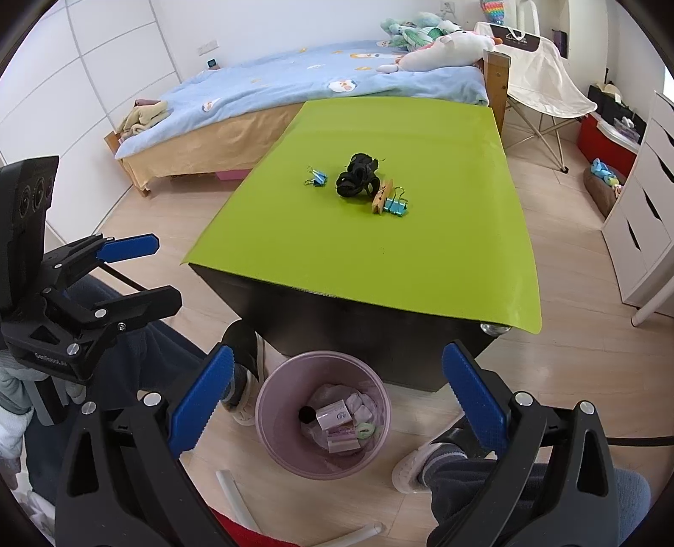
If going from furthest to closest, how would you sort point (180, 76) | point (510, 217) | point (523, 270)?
point (180, 76)
point (510, 217)
point (523, 270)

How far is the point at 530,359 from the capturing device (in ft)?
1.63

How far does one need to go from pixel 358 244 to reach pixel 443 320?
12.3cm

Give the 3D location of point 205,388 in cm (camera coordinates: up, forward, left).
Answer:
(-4.2, 7.9, 4.8)

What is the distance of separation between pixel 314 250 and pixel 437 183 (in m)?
0.20

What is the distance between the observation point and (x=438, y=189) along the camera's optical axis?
322 mm

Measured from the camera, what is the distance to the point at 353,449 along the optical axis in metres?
0.45

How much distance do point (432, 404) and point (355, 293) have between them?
41.3 cm

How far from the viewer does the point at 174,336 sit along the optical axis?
1.212 feet

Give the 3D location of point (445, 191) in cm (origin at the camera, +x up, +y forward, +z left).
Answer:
(11.0, 31.7, -14.6)

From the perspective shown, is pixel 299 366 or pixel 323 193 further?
pixel 299 366

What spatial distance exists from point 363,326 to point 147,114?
153.1cm

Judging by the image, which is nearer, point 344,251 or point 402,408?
point 344,251

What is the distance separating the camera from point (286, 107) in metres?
0.67

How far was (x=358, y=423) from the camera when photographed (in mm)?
475

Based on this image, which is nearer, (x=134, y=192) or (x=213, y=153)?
(x=213, y=153)

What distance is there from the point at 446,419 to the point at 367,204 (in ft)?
1.57

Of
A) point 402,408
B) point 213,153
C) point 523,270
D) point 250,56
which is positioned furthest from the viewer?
point 250,56

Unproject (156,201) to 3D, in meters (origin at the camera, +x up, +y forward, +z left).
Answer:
(0.447, 1.286, 1.113)

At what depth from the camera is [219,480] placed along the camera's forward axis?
433mm

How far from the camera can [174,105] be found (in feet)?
3.56

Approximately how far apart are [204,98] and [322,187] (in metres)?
1.20

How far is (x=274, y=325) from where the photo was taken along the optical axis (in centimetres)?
42.0
